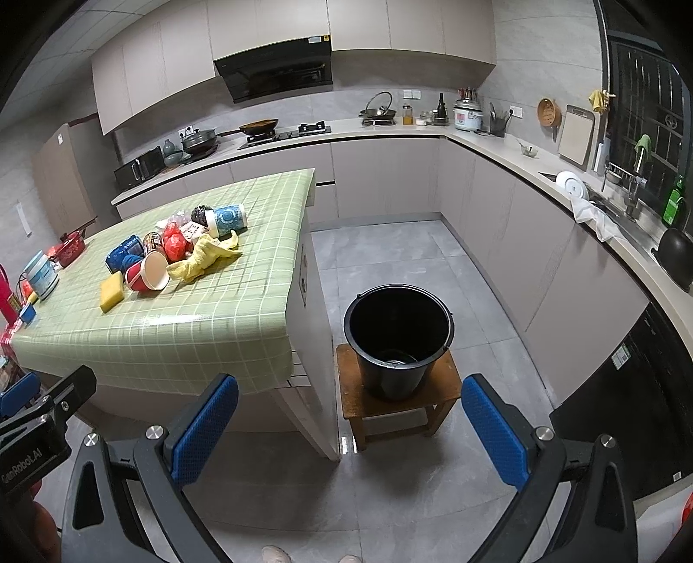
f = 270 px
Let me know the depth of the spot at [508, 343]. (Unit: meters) 1.258 meters
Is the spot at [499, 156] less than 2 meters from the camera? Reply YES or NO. YES
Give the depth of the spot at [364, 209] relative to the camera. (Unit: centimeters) 210.8 centimeters
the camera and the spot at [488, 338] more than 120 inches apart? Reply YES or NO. NO
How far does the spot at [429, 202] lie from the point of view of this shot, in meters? 2.082 meters
